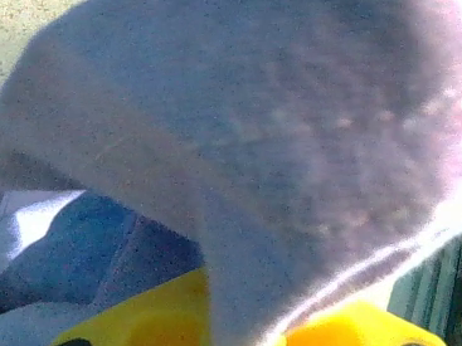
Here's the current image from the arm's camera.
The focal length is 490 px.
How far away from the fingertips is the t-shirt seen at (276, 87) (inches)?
2.1
